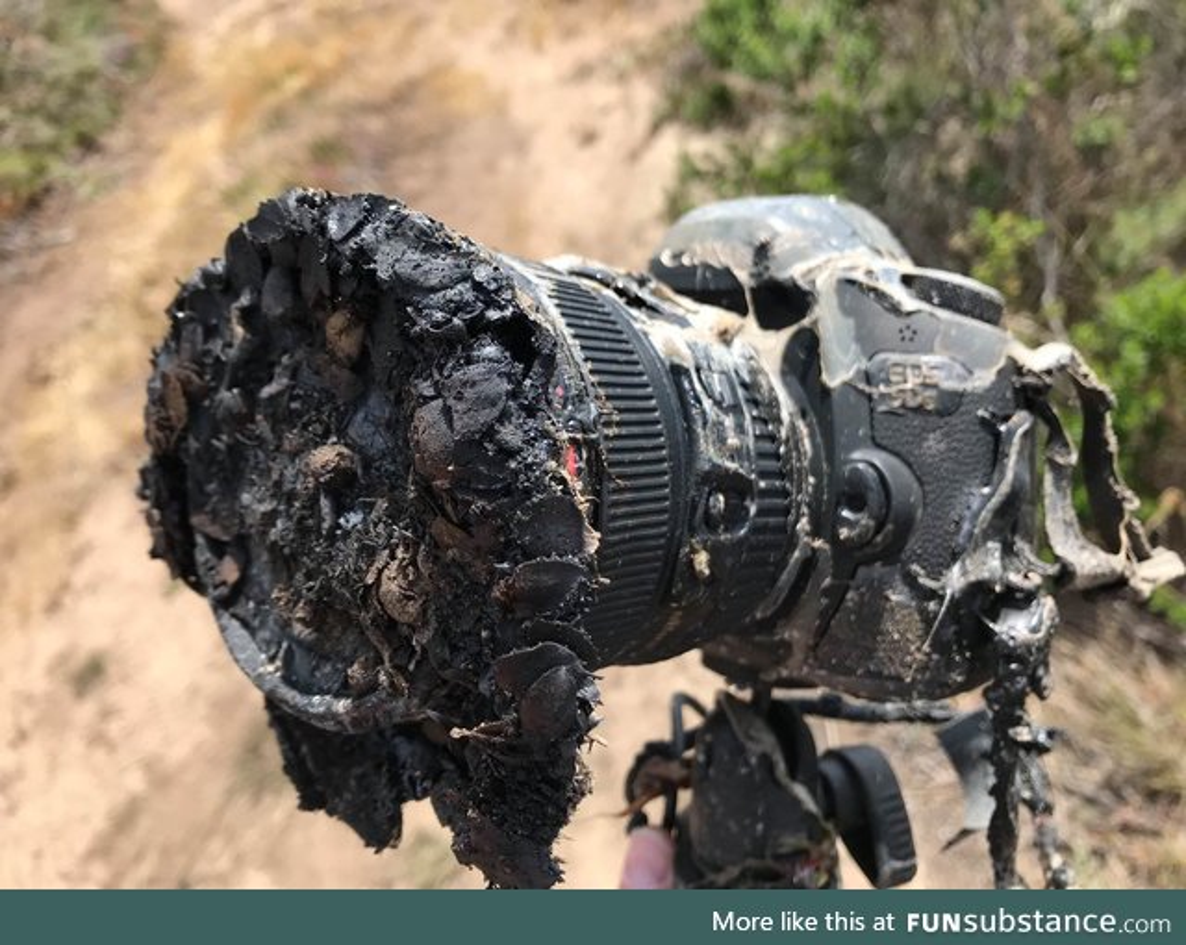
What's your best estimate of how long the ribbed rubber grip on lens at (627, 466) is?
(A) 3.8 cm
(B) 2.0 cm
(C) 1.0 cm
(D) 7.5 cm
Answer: (D) 7.5 cm
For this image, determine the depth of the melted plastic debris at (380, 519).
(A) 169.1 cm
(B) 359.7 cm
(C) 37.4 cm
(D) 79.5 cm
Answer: (C) 37.4 cm
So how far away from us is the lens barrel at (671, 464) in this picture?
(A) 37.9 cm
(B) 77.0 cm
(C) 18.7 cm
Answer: (A) 37.9 cm
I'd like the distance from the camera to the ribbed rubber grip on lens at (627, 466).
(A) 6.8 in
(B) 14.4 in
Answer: (B) 14.4 in
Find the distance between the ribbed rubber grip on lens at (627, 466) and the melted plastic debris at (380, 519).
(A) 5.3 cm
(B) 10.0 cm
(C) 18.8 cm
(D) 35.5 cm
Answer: (A) 5.3 cm
